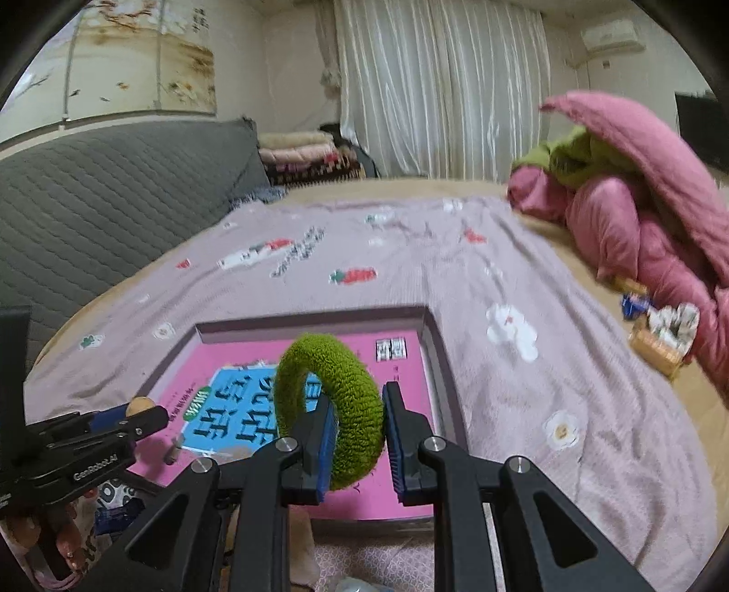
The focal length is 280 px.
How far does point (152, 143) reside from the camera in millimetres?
703

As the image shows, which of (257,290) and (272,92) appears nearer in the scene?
(257,290)

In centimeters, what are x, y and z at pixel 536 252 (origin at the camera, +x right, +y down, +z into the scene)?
(32.0, -12.3, 43.2)

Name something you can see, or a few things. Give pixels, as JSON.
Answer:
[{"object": "fuzzy green ring", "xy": [339, 402]}]

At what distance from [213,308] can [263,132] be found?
244.3 cm

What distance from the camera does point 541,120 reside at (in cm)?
185.1

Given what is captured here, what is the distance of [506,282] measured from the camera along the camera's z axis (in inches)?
14.98

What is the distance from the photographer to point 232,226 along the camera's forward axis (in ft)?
2.673

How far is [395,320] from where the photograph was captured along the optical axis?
1.020ft

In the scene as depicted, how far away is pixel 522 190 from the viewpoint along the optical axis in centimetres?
71.8

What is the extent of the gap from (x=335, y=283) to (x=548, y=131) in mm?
3075

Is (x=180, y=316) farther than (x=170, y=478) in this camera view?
Yes

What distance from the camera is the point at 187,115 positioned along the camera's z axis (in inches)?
41.44

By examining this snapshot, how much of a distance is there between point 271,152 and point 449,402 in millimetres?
1944

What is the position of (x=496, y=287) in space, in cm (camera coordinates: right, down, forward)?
(19.5, -4.5, 37.3)

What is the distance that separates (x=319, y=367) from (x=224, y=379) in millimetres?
216

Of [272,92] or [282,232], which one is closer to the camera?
[282,232]

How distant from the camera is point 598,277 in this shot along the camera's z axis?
368 millimetres
